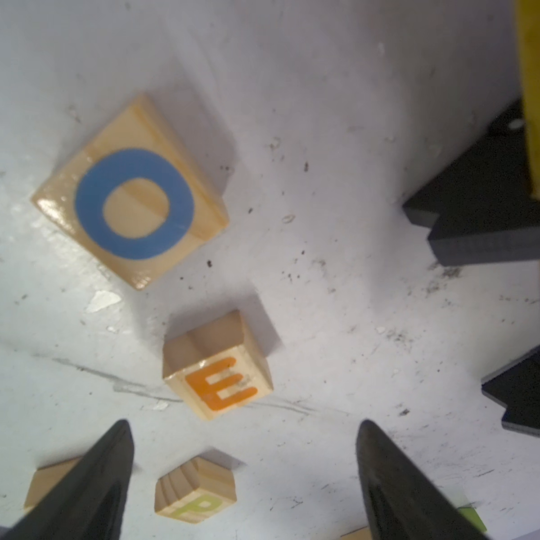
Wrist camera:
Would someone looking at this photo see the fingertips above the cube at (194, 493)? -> yes
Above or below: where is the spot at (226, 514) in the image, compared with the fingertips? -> below
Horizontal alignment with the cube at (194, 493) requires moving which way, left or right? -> left
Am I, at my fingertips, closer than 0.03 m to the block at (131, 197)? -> no
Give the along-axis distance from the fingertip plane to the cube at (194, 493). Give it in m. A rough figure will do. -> 0.02 m
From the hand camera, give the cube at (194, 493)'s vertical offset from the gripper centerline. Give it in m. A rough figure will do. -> 0.07 m down
